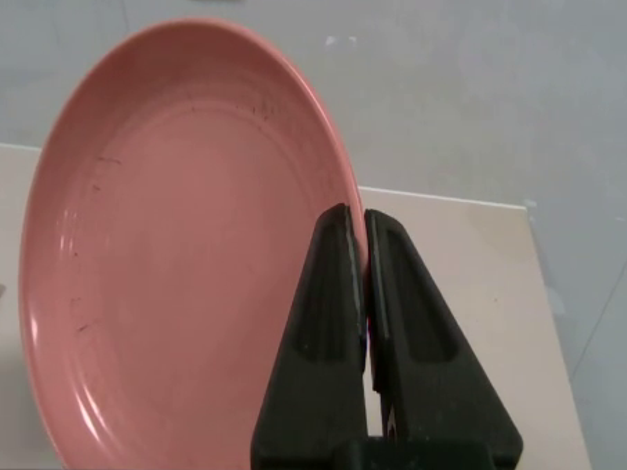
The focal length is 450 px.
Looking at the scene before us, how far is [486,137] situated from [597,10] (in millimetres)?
186

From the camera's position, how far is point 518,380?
45.3cm

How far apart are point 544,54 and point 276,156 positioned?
1.720ft

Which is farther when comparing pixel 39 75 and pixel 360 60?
pixel 39 75

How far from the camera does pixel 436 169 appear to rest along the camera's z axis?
0.661 metres

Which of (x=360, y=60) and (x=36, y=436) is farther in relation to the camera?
(x=360, y=60)

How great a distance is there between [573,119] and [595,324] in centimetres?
35.7

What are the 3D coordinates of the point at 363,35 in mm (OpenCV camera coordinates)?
(65, -261, 587)

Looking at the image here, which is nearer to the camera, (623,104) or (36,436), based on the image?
(36,436)

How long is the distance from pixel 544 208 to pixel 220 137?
1.988ft

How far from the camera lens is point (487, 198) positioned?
2.178 feet

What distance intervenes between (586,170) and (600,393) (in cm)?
45.3

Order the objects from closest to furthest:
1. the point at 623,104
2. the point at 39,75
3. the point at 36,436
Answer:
the point at 36,436 → the point at 623,104 → the point at 39,75

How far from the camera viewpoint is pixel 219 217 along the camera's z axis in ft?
0.556

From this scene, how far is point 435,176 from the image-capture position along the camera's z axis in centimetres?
66.8

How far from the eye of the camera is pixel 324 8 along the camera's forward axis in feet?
1.915

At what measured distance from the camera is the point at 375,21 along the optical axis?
57.5 cm

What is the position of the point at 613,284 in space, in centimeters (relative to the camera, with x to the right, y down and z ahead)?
(46.2, 7.6, 68.2)

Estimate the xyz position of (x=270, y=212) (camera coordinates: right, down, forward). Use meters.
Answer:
(-0.015, -0.008, 0.156)

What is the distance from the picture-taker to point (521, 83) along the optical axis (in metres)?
0.566

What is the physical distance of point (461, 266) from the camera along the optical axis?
59.3cm

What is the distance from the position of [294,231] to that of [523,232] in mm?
592

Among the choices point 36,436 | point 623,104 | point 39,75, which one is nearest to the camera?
point 36,436
